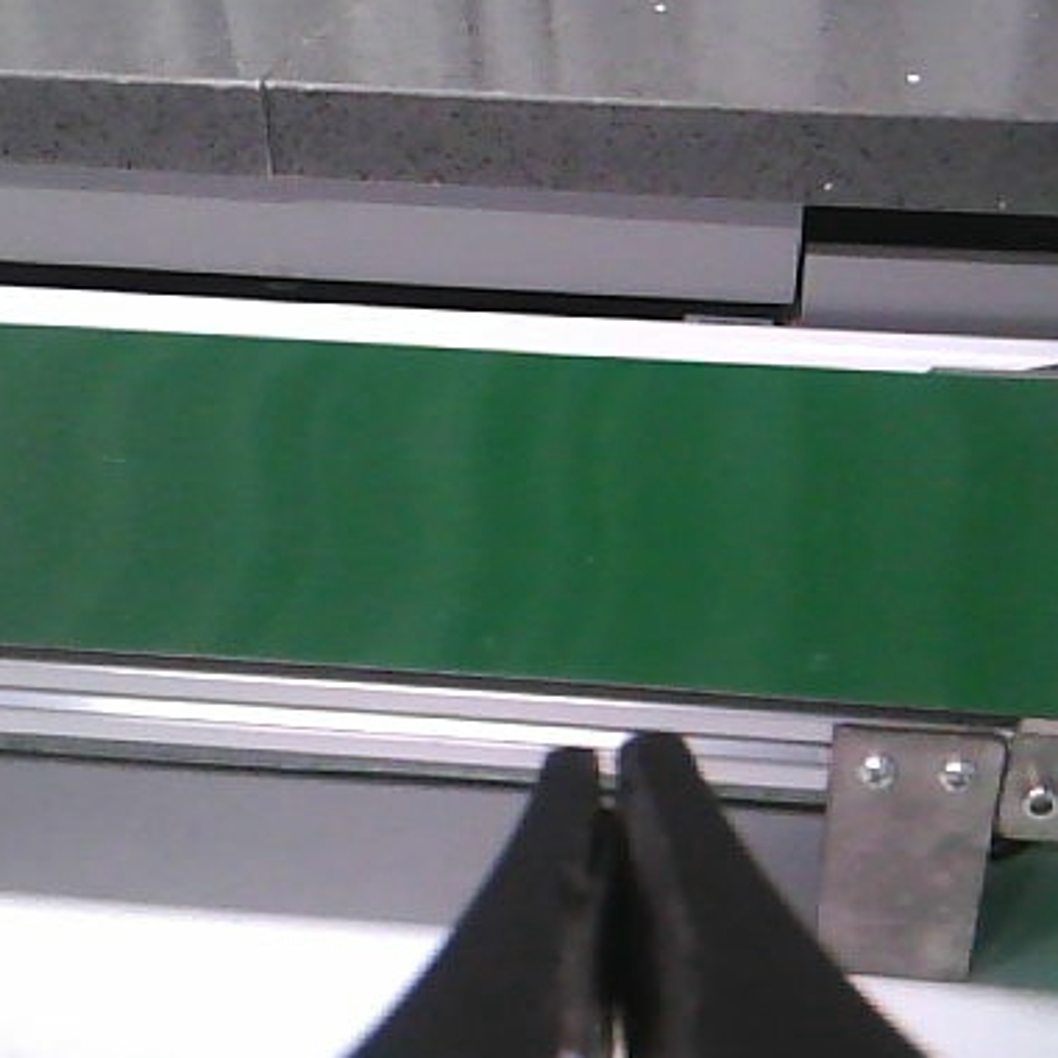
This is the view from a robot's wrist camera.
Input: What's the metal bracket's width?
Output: 33 millimetres
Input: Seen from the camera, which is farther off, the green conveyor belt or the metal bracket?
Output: the green conveyor belt
